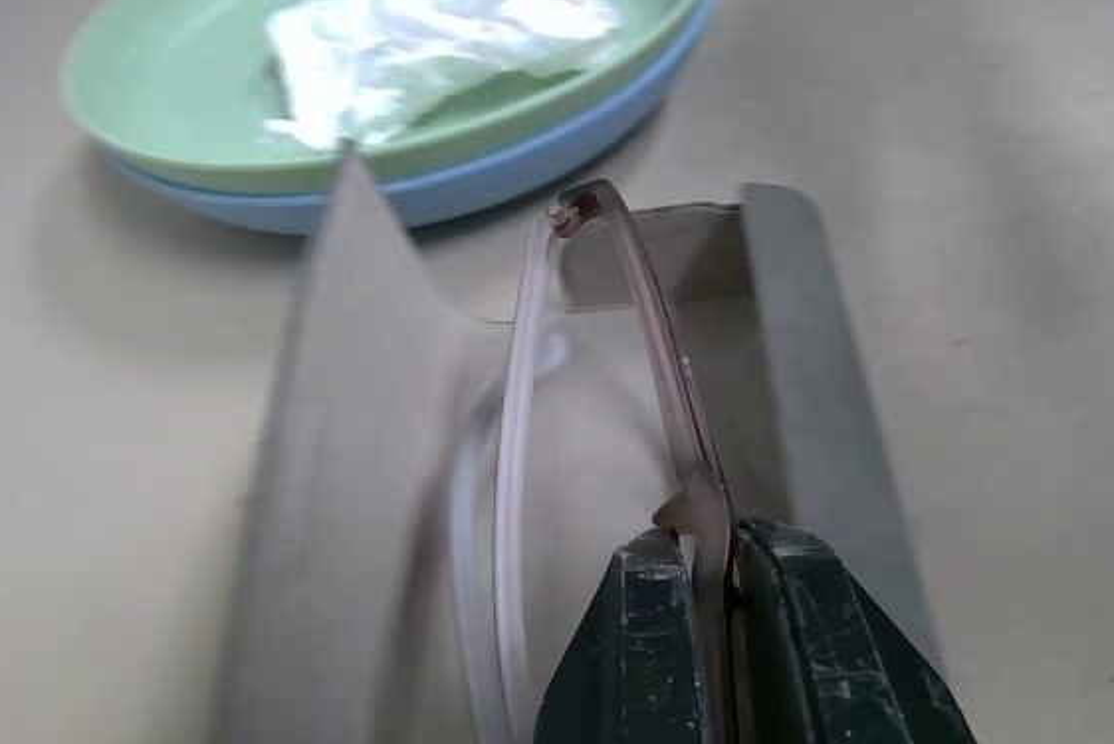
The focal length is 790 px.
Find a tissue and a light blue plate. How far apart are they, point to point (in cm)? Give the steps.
Tissue: pixel (371, 58), depth ~ 20.2 cm
Light blue plate: pixel (458, 191), depth ~ 18.4 cm
Gap across the image ~ 4.9 cm
Depth gap = 20.2 - 18.4 = 1.8 cm
Total distance = sqrt(gap across the image**2 + depth gap**2) = sqrt(4.9**2 + 1.8**2) = 5.2 cm
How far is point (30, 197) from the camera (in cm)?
22.9
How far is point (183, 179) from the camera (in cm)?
18.0
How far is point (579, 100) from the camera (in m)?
0.178
